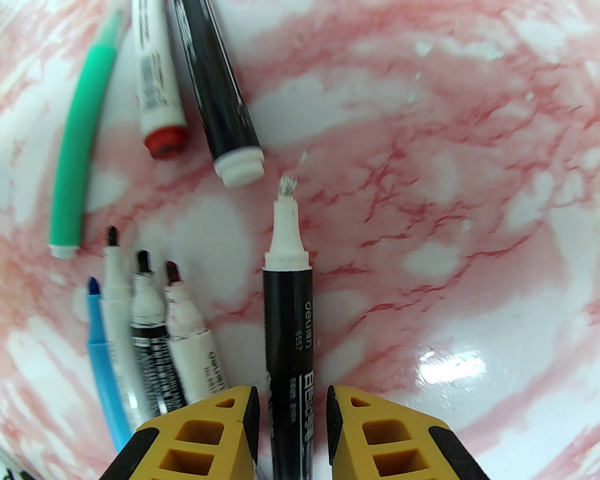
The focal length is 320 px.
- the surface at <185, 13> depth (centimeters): 9
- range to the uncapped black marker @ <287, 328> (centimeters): 9
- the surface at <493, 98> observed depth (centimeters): 9
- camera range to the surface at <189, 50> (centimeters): 9
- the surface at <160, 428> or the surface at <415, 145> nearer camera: surface at <160, 428>
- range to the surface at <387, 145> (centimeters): 9
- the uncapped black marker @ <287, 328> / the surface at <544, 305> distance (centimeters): 9
